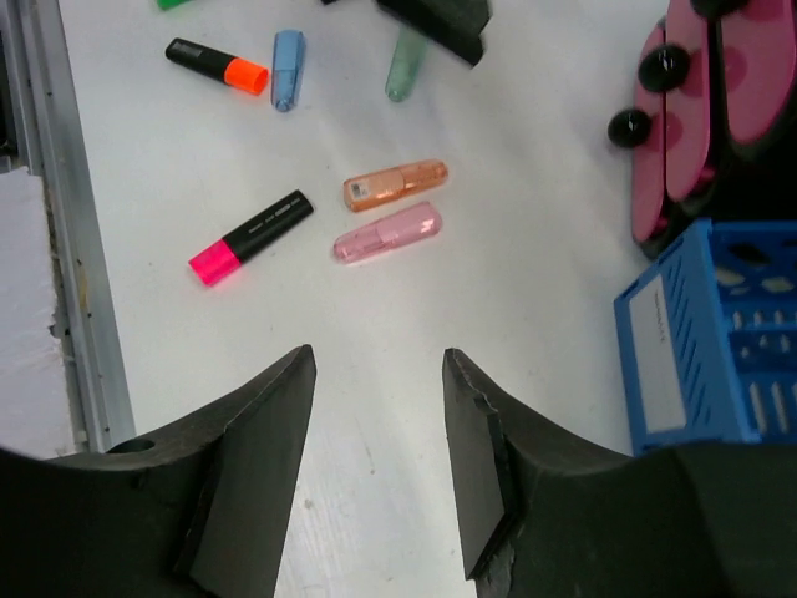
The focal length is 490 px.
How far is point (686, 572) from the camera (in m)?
0.032
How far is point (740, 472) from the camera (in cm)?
3.3
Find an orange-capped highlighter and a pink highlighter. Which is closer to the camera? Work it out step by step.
Orange-capped highlighter: at (244, 75), depth ≈ 43.4 cm
Pink highlighter: at (416, 223), depth ≈ 37.9 cm
Depths: 37.9 < 43.4
Closer to the camera: pink highlighter
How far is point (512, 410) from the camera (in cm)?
9.6
